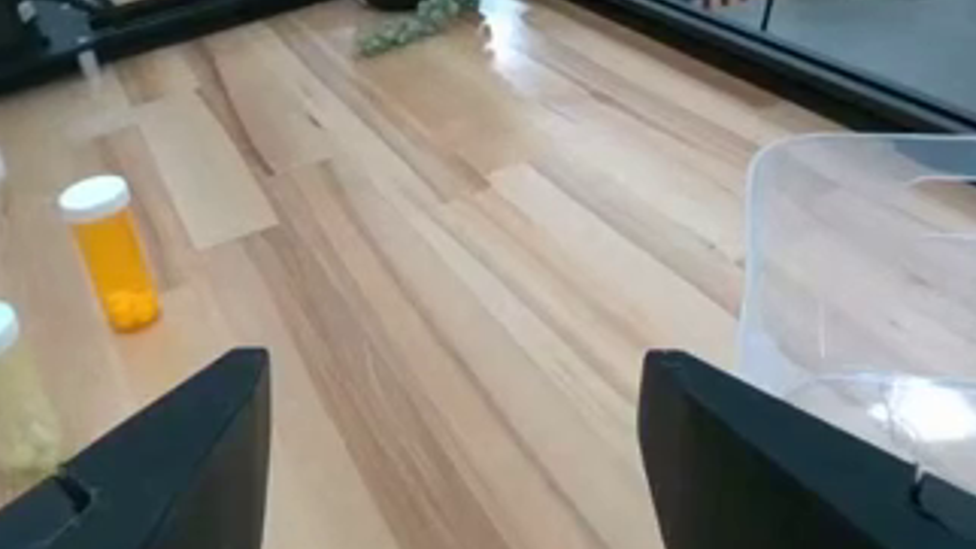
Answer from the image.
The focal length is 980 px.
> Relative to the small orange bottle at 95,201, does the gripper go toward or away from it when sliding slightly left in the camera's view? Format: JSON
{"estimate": "toward"}
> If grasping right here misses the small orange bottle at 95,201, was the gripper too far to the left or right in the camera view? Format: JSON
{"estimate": "right"}
